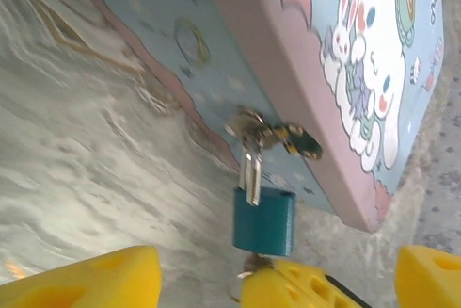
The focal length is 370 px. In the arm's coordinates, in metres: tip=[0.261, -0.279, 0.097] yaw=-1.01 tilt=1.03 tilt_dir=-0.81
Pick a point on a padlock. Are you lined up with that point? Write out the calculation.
Padlock: at (263, 222)
Spot straight below the gripper: (85, 189)
Error right in the picture ≈ 0.028 m
Error up in the picture ≈ -0.009 m
Picture right, in the arm's axes = (cos(yaw), sin(yaw)) = (cos(-1.01), sin(-1.01)) = (0.532, -0.847)
Picture up, in the arm's axes = (-sin(yaw), cos(yaw)) = (0.847, 0.532)
Move = error right * picture right + error up * picture up = 0.028 * (0.532, -0.847) + (-0.009) * (0.847, 0.532) = (0.007, -0.029) m
Target = tip + move = (0.261, -0.279) + (0.007, -0.029) = (0.268, -0.308) m
Length of the move = sqrt(0.007^2 + (-0.029)^2) = 0.030 m
Lined up (within 0.02 m)? 0.030 >= 0.02, so no
